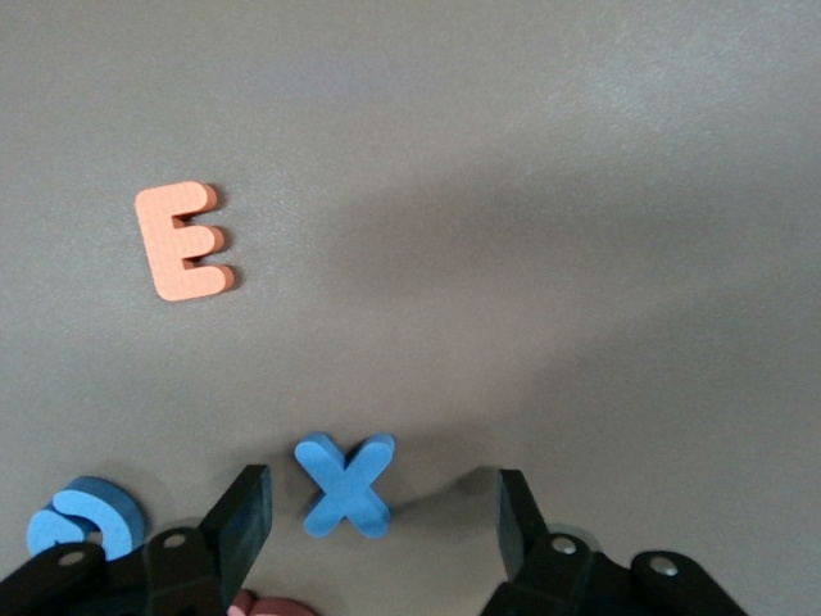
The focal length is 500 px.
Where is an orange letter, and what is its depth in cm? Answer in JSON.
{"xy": [172, 243], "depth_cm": 13.8}
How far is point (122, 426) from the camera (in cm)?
15.4
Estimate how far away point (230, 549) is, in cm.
12.6
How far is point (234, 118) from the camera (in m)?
0.139
